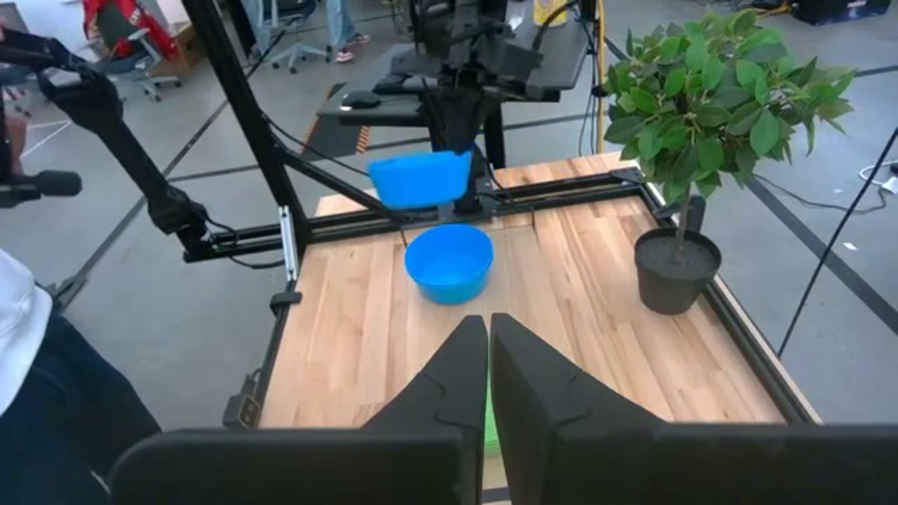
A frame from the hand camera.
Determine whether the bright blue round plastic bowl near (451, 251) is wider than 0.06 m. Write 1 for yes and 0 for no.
1
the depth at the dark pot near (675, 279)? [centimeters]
65.1 cm.
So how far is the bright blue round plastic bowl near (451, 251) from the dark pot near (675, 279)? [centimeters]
32.5 cm.
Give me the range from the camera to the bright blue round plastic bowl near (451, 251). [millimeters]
644 mm.
